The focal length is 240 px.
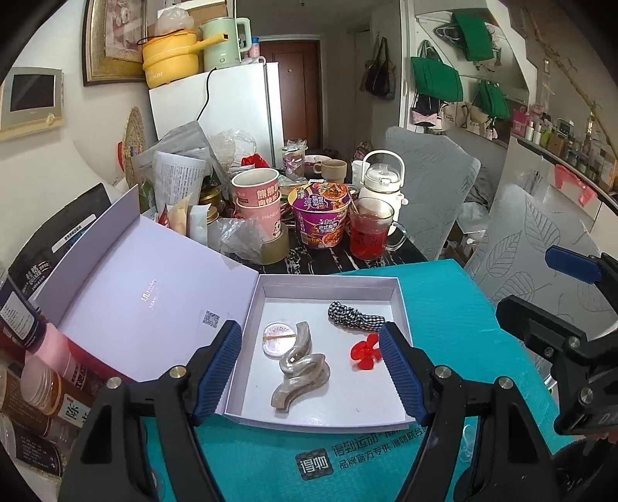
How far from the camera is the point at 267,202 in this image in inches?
16.09

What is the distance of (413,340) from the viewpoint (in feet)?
1.077

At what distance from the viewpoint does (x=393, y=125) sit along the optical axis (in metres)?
1.664

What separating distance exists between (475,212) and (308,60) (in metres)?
3.224

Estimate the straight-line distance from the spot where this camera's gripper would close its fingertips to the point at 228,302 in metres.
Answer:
0.203

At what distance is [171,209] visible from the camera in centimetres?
38.2

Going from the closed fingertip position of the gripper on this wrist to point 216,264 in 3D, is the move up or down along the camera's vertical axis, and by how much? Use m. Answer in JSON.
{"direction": "up", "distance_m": 0.030}

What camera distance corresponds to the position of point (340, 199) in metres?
0.465

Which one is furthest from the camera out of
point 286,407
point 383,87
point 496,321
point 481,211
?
point 383,87

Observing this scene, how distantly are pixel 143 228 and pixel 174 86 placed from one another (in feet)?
2.311

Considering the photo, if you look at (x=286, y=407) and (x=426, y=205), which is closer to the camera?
(x=286, y=407)

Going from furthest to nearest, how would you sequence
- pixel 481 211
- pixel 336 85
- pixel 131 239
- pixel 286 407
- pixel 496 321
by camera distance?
1. pixel 336 85
2. pixel 481 211
3. pixel 496 321
4. pixel 131 239
5. pixel 286 407

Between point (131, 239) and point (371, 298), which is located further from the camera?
point (371, 298)

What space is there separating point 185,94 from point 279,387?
0.941 m

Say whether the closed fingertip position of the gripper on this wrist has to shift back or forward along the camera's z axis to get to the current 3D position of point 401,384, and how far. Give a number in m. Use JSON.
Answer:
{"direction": "back", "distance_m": 0.049}

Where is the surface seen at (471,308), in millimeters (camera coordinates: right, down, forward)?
(296, 85, 349)

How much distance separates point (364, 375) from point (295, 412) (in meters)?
0.106

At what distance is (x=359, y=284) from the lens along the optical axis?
364 millimetres

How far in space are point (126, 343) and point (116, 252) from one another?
0.128 metres

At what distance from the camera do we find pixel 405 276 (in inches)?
16.54

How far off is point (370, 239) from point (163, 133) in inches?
33.56

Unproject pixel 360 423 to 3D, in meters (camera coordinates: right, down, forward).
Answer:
(0.065, 0.203, 0.242)

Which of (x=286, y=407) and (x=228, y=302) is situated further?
(x=228, y=302)

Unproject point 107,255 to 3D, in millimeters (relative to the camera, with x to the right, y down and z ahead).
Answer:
(-267, -8, 232)

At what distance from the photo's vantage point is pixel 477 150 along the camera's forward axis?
150.8cm

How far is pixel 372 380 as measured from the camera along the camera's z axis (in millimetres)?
285

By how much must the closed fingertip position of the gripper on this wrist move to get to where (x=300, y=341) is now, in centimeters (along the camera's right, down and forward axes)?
(-0.9, 7.1, 16.8)
